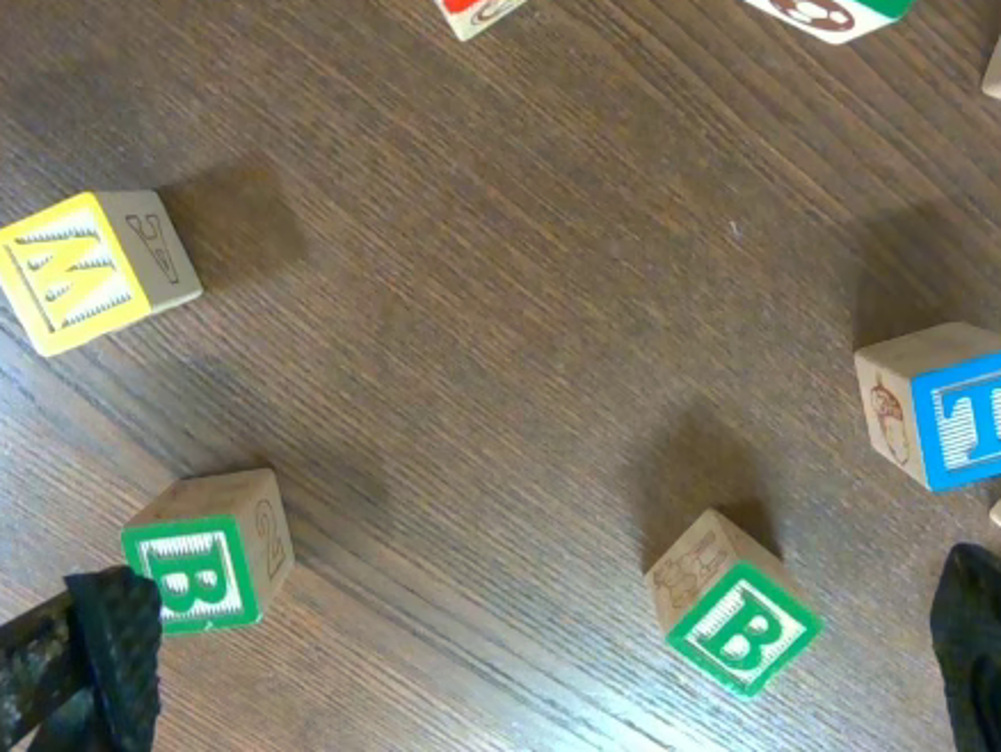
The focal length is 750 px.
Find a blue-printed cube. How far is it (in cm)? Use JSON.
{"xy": [951, 394], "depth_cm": 17.5}
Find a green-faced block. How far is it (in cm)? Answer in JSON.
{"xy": [739, 625], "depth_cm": 18.7}
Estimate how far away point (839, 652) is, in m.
0.223
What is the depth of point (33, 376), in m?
0.205
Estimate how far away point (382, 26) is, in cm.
18.8
